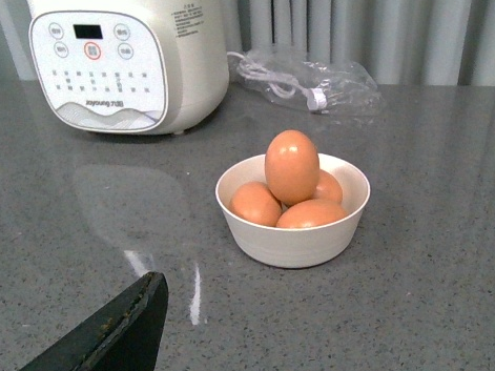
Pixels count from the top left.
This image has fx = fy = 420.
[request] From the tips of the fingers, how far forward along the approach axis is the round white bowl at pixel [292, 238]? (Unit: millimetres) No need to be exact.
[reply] 152 mm ahead.
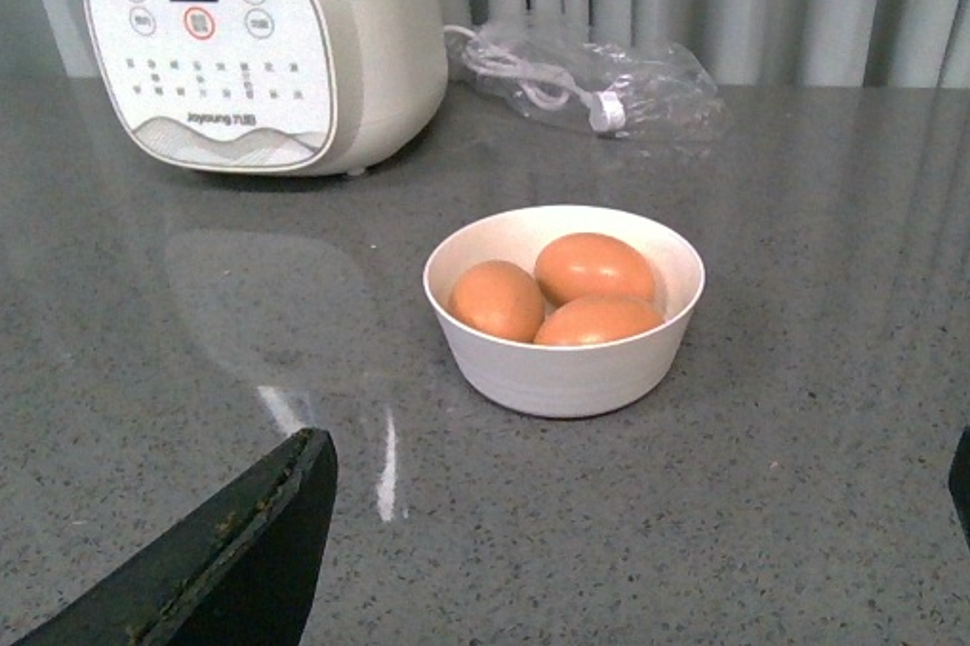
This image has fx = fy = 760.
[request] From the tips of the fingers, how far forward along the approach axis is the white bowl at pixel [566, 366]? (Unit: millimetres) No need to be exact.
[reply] 153 mm ahead.
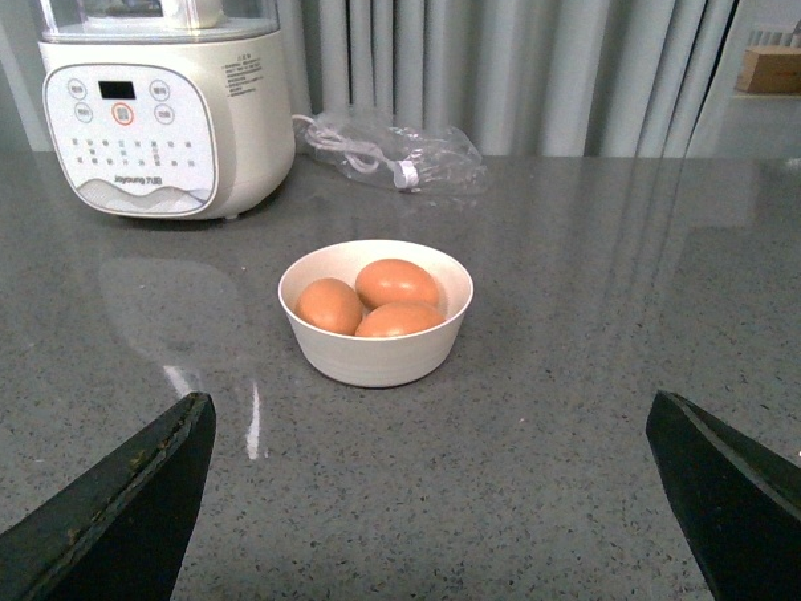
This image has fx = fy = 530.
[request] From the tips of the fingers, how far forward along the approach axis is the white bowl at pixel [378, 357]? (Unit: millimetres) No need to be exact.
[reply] 153 mm ahead.
